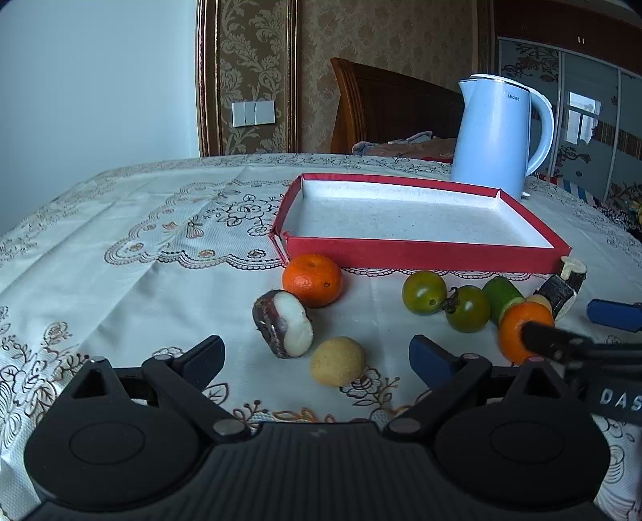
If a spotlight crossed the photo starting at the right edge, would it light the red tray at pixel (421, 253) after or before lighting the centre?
before
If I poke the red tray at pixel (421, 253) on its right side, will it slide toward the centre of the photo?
yes
